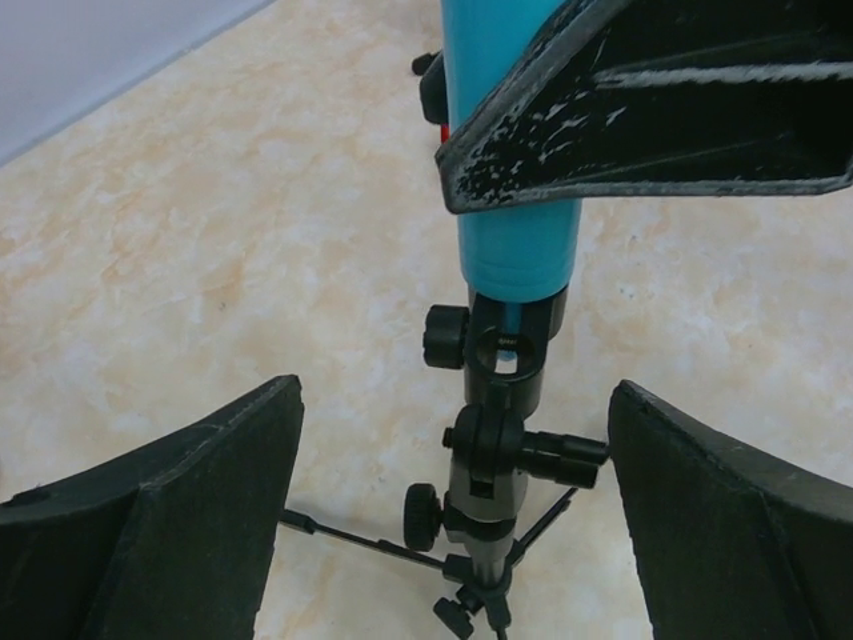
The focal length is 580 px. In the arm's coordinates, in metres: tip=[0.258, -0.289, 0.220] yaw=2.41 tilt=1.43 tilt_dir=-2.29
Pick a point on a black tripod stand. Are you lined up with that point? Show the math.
Black tripod stand: at (484, 334)
Spot straight below the gripper: (467, 550)
Error right in the picture ≈ 0.010 m
Error up in the picture ≈ 0.007 m
Picture right, in the arm's axes = (cos(yaw), sin(yaw)) = (cos(2.41), sin(2.41)) = (-0.744, 0.668)
Picture up, in the arm's axes = (-sin(yaw), cos(yaw)) = (-0.668, -0.744)
Move = error right × picture right + error up × picture up = 0.010 × (-0.744, 0.668) + 0.007 × (-0.668, -0.744) = (-0.012, 0.001) m
Target = tip + move = (0.258, -0.289) + (-0.012, 0.001) = (0.246, -0.288) m
Distance to move = √((-0.012)² + 0.001²) = 0.012 m
Lined up (within 0.02 m)? 0.012 < 0.02, so yes
